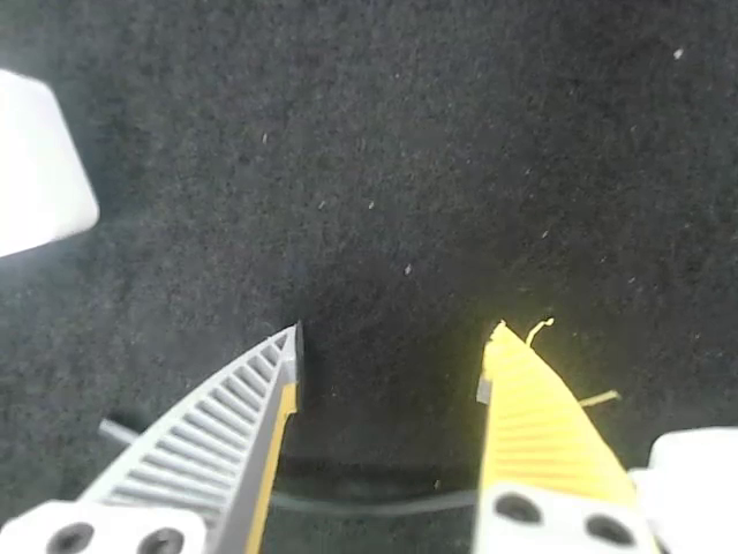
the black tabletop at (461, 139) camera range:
121 millimeters
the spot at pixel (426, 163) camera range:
121 millimeters
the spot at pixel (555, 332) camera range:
131 millimeters
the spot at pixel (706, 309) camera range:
136 millimeters
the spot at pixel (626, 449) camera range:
139 millimeters
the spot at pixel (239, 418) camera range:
97 millimeters
